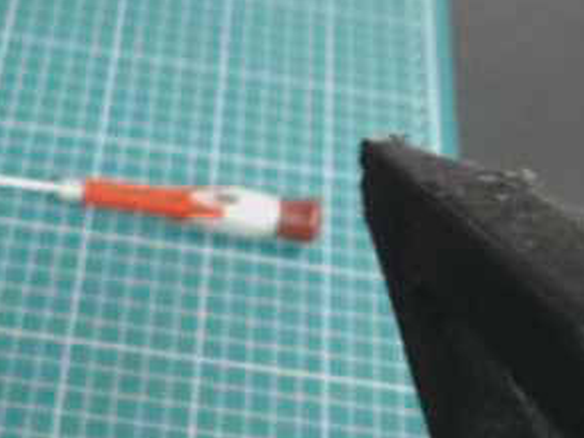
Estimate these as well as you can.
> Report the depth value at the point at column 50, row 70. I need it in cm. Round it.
It's roughly 55cm from the lens.
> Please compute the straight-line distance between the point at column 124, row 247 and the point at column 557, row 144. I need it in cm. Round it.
Close to 22cm.
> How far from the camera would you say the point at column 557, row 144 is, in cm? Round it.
Its depth is about 61cm.
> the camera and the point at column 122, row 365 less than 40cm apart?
no
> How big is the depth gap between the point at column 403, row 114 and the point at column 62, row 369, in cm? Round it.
Approximately 11cm.
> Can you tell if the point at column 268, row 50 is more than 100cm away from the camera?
no
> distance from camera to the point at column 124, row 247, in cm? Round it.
The point at column 124, row 247 sits about 50cm away.
